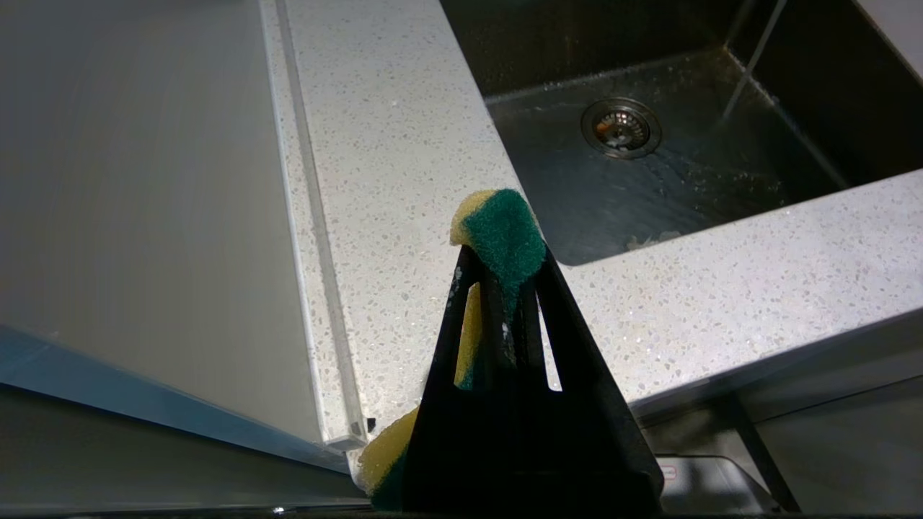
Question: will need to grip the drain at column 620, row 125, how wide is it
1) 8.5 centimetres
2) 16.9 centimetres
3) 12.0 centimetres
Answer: 3

